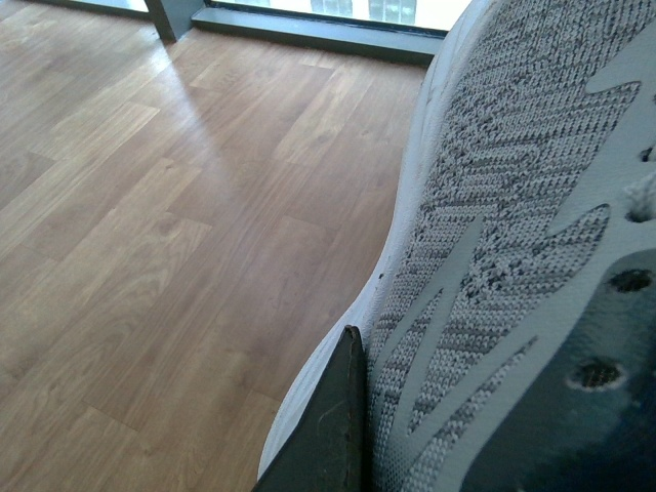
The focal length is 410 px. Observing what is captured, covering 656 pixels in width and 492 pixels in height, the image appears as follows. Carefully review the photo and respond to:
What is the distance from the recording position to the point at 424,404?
0.068 meters

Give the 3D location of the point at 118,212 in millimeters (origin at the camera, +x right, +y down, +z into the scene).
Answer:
(-422, -78, 823)

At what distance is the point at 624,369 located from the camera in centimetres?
5.0

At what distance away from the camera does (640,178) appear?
64mm

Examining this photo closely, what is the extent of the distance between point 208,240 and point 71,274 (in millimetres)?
258

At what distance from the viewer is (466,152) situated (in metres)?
0.102

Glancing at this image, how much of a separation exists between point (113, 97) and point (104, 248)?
1.703 ft

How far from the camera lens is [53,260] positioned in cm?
76.7

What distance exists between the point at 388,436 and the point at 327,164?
2.601ft

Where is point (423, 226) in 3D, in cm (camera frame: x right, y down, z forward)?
(2.3, -0.6, 9.8)

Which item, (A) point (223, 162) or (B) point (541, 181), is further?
(A) point (223, 162)

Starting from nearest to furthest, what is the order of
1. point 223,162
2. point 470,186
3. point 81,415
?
point 470,186
point 81,415
point 223,162

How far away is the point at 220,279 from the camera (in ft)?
2.284

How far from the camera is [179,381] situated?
595mm

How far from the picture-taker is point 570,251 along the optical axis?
6.5 centimetres

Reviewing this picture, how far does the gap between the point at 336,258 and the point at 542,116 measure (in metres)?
0.607

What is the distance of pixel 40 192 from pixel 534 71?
1.043 meters

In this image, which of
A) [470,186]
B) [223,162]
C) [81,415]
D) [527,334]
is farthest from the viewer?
[223,162]

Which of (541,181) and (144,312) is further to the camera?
(144,312)

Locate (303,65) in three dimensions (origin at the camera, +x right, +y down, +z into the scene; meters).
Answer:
(-0.061, -0.490, 1.074)

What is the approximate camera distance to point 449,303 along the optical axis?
77 millimetres

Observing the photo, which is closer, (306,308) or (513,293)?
(513,293)

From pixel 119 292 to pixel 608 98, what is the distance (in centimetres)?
75.6
